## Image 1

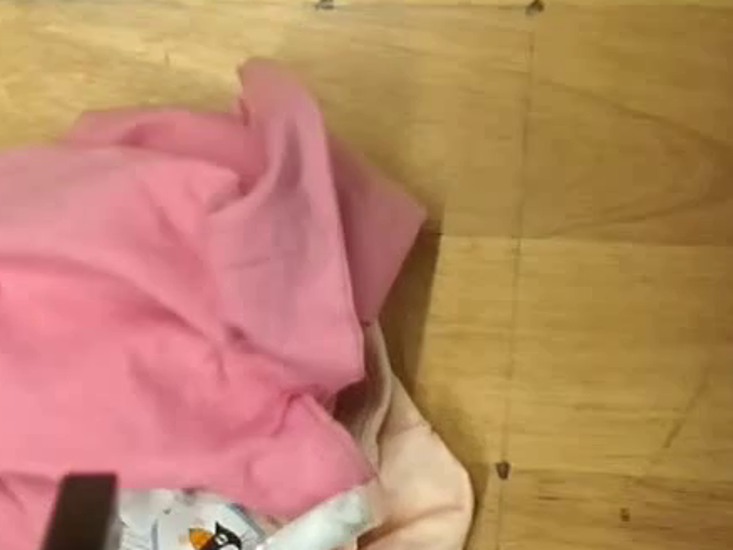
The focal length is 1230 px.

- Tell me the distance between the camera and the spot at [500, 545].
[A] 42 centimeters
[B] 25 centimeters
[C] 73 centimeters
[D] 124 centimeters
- [A]
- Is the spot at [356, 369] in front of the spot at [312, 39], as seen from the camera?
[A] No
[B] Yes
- [B]
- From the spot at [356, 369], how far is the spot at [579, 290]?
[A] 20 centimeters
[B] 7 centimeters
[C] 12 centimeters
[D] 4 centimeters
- [C]
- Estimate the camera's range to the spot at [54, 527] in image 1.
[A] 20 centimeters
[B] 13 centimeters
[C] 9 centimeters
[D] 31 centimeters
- [B]
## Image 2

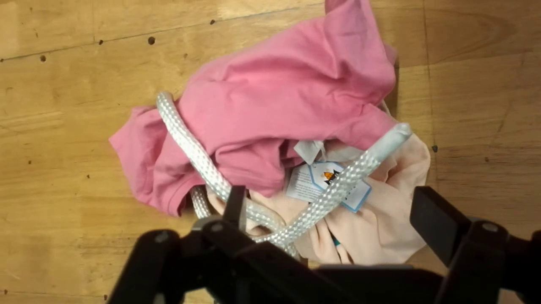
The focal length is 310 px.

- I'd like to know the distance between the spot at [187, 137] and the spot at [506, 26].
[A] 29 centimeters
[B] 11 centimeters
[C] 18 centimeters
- [A]
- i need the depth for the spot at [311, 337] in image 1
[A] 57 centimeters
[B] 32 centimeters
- [B]
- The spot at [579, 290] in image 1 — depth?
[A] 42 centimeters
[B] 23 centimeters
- [A]
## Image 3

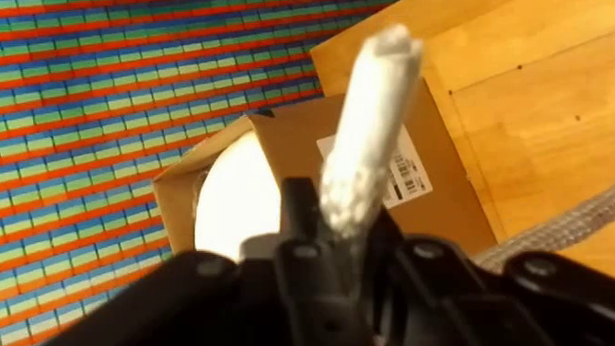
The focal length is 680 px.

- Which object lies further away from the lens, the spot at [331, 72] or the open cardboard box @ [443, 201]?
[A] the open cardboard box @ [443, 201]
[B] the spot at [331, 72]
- [B]
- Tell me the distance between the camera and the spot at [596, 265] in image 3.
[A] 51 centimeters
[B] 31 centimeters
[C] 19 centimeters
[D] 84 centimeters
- [D]
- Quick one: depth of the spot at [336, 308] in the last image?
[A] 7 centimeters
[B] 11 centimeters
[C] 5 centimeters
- [B]
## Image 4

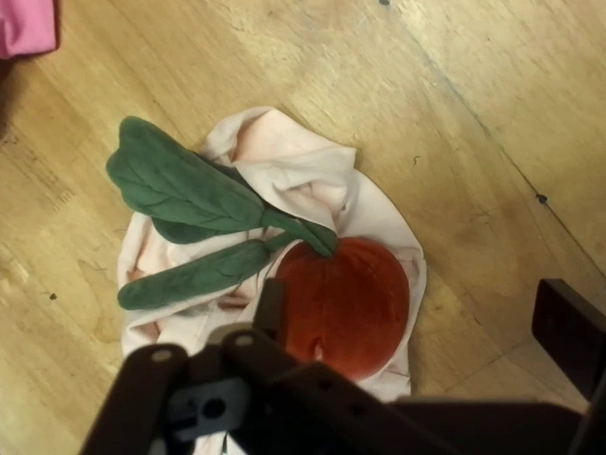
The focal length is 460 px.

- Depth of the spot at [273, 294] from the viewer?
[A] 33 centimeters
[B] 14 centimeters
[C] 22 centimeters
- [B]
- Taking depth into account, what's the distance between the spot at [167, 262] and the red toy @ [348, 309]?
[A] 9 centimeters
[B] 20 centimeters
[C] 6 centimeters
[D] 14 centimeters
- [D]
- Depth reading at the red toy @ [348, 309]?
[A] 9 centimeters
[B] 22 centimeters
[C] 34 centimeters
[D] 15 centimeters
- [B]
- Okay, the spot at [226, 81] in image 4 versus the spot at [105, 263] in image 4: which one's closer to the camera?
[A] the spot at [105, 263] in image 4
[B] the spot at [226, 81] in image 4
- [B]
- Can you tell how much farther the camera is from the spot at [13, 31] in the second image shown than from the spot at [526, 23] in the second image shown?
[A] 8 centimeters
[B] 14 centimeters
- [B]
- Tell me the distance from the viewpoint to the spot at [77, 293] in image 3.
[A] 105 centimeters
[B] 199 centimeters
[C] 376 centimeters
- [A]
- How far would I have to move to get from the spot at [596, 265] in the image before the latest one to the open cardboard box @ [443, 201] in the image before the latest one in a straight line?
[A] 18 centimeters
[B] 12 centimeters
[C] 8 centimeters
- [A]
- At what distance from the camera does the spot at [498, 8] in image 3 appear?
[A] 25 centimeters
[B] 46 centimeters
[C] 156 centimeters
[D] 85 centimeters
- [D]
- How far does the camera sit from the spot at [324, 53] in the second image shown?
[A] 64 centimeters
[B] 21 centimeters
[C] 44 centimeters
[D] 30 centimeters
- [B]
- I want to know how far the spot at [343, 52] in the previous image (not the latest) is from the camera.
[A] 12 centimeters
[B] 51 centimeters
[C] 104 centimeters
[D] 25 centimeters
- [C]
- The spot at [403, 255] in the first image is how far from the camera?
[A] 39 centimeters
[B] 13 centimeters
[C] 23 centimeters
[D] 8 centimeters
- [A]
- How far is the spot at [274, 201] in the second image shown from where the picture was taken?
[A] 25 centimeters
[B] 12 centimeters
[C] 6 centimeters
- [A]
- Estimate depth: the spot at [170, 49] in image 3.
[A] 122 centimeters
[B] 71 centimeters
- [A]
